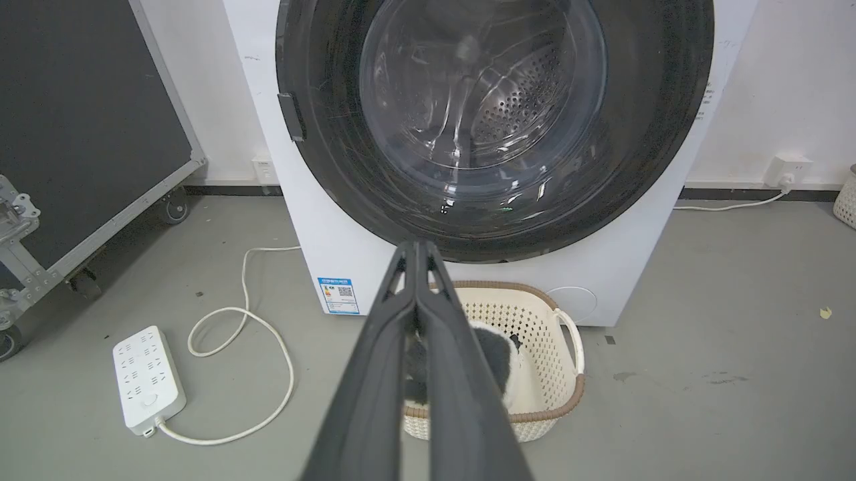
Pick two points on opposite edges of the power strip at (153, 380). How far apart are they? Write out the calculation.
Actual size: about 10.7 cm
Edge pixels: (119, 392), (176, 372)
Apparent size = sqrt((176 - 119)^2 + (392 - 372)^2) = 60 px
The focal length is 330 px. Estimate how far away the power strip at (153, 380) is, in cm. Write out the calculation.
Depth = focal length * actual size / apparent size = 330 * 10.7 / 60 = 58.8 cm
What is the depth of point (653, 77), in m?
0.346
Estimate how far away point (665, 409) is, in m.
0.542
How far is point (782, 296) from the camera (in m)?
0.704
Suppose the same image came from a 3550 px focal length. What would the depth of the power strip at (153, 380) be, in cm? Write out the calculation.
Depth = focal length * actual size / apparent size = 3550 * 10.7 / 60 = 633.1 cm
